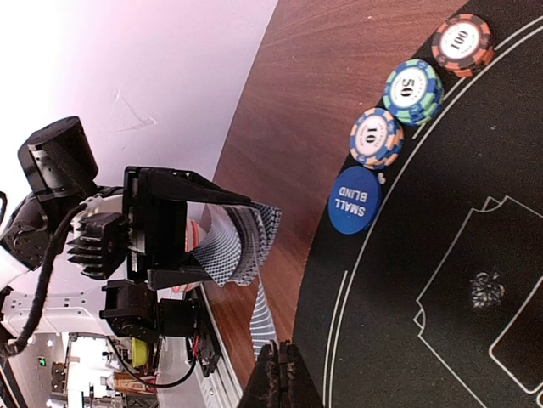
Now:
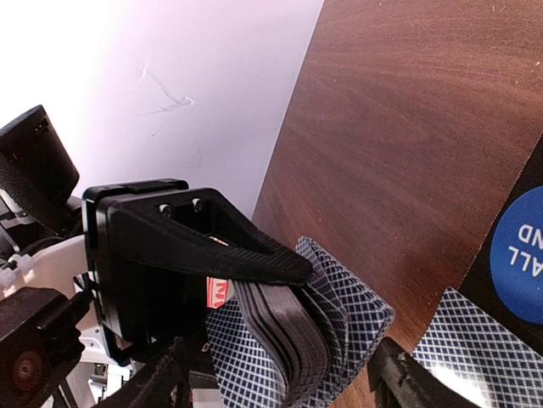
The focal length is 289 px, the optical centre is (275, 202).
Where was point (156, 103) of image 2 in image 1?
[126, 122]
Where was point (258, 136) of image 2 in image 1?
[206, 149]
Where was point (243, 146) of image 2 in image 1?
[194, 158]
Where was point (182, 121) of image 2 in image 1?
[146, 137]
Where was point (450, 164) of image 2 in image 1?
[315, 162]
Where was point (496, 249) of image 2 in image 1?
[331, 201]
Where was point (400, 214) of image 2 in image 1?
[291, 193]
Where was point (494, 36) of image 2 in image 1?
[344, 87]
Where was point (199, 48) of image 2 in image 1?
[162, 78]
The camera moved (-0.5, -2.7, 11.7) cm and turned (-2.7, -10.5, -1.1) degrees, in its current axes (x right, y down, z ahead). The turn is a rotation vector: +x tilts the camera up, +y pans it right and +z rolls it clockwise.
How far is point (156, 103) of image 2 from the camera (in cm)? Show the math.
Same point in image 1: (126, 122)
Lens distortion: too large to triangulate
Estimated depth ~ 39.1 cm
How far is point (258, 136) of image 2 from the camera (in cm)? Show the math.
Same point in image 1: (206, 149)
Lens distortion: small
Without the rotation = (206, 149) rotated by (2.7, 10.5, 1.1) degrees = (261, 136)
Shift in x = 261 - 258 = 3 px, too small to triangulate
Estimated depth ~ 44.7 cm
